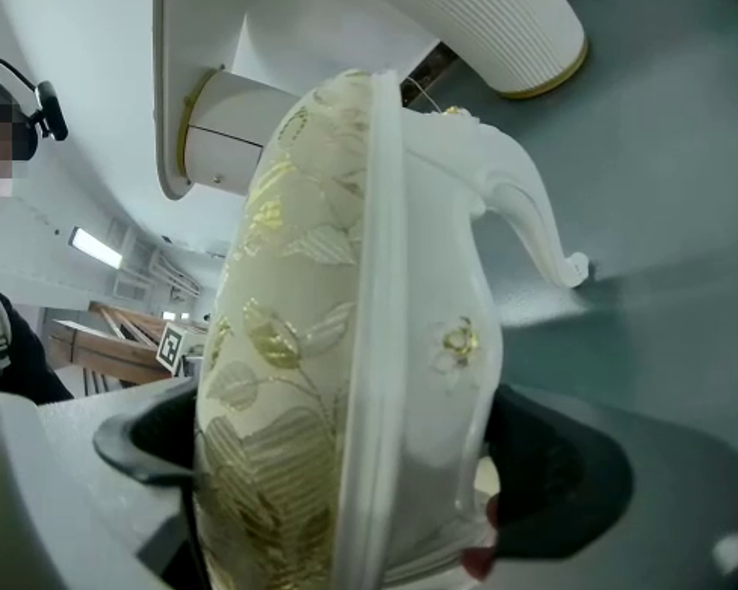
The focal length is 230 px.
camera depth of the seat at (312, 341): 6.6 centimeters
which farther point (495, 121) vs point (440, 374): Point (495, 121)
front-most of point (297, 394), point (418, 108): Point (297, 394)
